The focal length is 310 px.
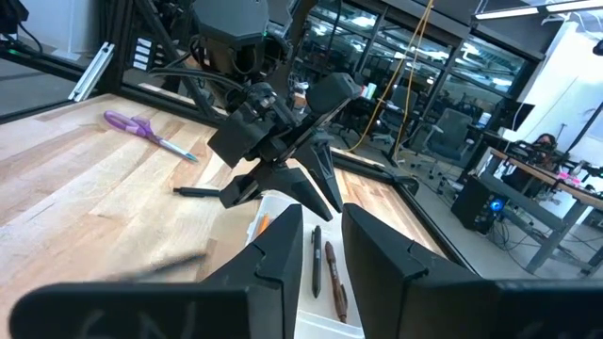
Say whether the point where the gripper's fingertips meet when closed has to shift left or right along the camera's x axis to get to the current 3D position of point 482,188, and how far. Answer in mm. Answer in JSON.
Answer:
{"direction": "right", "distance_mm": 1898}

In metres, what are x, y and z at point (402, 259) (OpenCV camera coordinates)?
(0.023, 0.020, 0.068)

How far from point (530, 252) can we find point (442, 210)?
88.4 centimetres

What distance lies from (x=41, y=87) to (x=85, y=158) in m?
0.302

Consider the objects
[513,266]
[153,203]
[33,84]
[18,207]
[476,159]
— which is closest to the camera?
[18,207]

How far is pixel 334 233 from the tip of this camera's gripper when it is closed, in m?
0.381

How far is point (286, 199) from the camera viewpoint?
482mm

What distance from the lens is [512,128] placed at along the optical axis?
3.485 m

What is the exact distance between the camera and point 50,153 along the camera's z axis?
412 mm

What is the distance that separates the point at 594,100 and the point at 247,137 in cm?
525.1

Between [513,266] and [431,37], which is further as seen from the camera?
[431,37]

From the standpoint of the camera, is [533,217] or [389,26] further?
[389,26]

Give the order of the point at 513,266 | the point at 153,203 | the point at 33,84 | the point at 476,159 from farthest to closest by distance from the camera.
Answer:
the point at 476,159 > the point at 513,266 > the point at 33,84 > the point at 153,203

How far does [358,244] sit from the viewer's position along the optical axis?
88mm

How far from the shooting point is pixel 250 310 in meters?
0.033

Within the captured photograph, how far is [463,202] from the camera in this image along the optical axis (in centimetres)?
338.4

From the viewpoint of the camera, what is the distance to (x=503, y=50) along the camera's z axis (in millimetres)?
4394

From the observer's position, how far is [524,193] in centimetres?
305.0

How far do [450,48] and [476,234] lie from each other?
2740 mm

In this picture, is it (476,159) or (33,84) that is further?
(476,159)

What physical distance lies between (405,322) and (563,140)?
16.706ft

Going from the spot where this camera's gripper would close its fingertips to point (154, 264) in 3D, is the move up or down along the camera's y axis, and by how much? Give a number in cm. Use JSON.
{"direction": "down", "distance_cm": 7.8}

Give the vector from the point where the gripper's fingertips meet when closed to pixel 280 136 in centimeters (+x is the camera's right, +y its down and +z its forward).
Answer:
(-3.0, -5.0, 19.8)

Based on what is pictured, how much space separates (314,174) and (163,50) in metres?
0.581

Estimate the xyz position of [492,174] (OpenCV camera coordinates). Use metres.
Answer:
(2.183, 0.079, 3.453)

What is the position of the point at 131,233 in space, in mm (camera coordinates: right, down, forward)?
(-184, 71, 332)

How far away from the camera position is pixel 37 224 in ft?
0.978
